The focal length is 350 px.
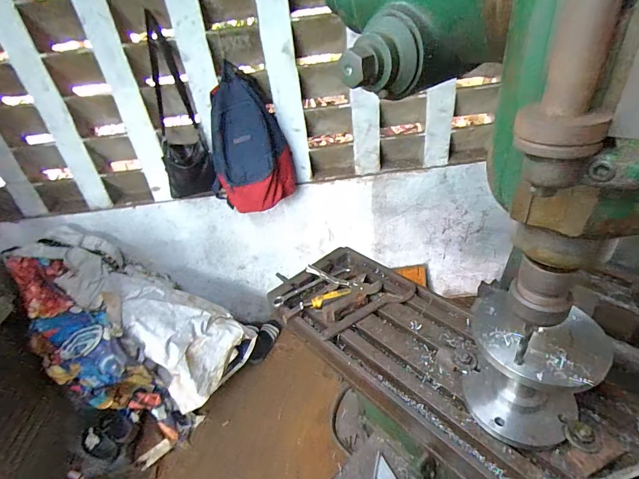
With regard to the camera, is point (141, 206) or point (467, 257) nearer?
point (141, 206)

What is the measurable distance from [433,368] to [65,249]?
158.5 cm

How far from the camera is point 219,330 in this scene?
1.587m

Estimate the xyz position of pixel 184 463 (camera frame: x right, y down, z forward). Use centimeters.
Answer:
(-57.1, 94.8, 149.5)

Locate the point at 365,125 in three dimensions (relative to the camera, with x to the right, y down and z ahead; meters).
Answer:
(0.192, -0.481, 1.479)

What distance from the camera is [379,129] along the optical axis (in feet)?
4.939

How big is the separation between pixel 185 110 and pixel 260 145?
440mm

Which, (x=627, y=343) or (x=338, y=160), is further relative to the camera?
(x=338, y=160)

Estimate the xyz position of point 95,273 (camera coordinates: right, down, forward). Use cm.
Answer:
(-100.8, 15.3, 158.7)

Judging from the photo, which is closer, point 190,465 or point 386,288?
point 386,288

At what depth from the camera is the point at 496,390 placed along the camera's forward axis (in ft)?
1.877

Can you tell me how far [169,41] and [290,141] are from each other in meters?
0.580

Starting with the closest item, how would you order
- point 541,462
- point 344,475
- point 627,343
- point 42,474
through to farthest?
point 541,462, point 344,475, point 627,343, point 42,474

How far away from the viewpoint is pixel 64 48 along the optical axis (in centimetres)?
160.9

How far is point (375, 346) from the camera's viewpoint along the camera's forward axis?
2.303 feet

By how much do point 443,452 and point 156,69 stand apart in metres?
1.521

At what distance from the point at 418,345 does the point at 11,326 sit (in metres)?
1.584

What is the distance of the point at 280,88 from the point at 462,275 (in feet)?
4.316

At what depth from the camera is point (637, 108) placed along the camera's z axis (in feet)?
0.636

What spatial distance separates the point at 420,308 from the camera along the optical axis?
2.528 ft

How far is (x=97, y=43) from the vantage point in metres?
1.302

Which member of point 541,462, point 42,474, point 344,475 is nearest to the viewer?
point 541,462

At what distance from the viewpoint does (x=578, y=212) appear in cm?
26.6
